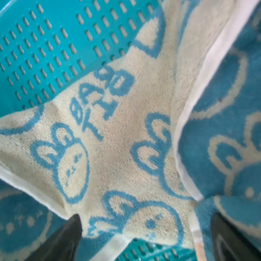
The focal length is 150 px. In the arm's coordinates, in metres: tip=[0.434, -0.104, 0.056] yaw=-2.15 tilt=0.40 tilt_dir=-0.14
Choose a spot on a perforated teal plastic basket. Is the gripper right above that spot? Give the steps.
Perforated teal plastic basket: pixel (8, 45)
Where the gripper would land: (147, 212)
Error right in the image ~ -0.136 m
Error up in the image ~ 0.127 m
Image right, in the arm's axes = (cos(yaw), sin(yaw)) = (cos(-2.15), sin(-2.15)) = (-0.547, -0.837)
Image up, in the arm's axes = (-sin(yaw), cos(yaw)) = (0.837, -0.547)
Move = error right * image right + error up * image up = -0.136 * (-0.547, -0.837) + 0.127 * (0.837, -0.547) = (0.181, 0.044) m
Target = tip + move = (0.434, -0.104) + (0.181, 0.044) = (0.615, -0.060) m
Length of the move = sqrt(0.181**2 + 0.044**2) = 0.186 m
Lined up (within 0.02 m)? 0.186 >= 0.02, so no
